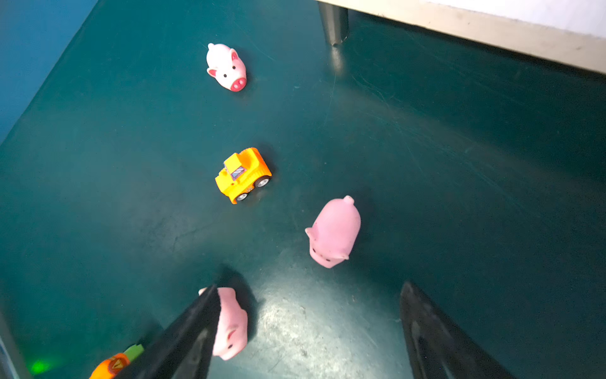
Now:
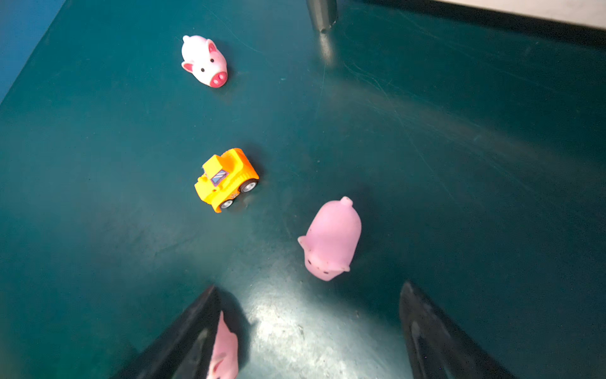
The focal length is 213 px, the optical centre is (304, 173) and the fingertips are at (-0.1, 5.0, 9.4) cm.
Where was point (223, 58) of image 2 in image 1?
[243, 66]
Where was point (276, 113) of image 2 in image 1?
[289, 118]
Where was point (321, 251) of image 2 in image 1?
[324, 241]
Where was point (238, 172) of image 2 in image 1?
[254, 169]
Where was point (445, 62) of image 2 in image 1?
[444, 80]
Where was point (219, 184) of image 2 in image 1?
[237, 178]
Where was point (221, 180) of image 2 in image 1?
[239, 175]
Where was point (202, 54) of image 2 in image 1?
[225, 61]
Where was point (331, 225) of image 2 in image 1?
[334, 219]
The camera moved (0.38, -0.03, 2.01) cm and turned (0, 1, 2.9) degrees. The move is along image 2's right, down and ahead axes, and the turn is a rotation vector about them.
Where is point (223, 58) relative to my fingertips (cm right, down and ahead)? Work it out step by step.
In image 1: (243, 66)
Lens distortion: small
Corrected for the turn = (243, 66) rotated by (0, -1, -2.9) degrees = (234, 69)
Shift in x = 234 - 223 = 11 px
Pixels from centre = 234 - 304 = -70 px
Depth = (focal length × move right - pixels from centre × move ahead) / shift = (213 × 0.38 - (-70) × 2.01) / 11 = (80.94 - (-140.7)) / 11 = 221.64 / 11 = 20.1 cm
Right of the camera ≈ -7.7 cm
Down from the camera ≈ -10.1 cm
From the fingertips = (right, down, depth) - fingertips = (-7.7, -10.1, 20.1) - (-0.1, 5.0, 9.4) = (-7.6, -15.1, 10.7) cm
Between the fingers? no
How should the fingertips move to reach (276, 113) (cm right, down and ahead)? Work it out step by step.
In image 1: (289, 118)
Lens distortion: small
Corrected for the turn = (289, 118) rotated by (0, -1, -2.9) degrees = (282, 119)
Shift in x = 282 - 276 = 6 px, too small to triangulate
Depth ≈ 18.5 cm
Right of the camera ≈ -2.5 cm
Down from the camera ≈ -4.8 cm
From the fingertips = (right, down, depth) - fingertips = (-2.5, -4.8, 18.5) - (-0.1, 5.0, 9.4) = (-2.4, -9.8, 9.1) cm
Between the fingers? no
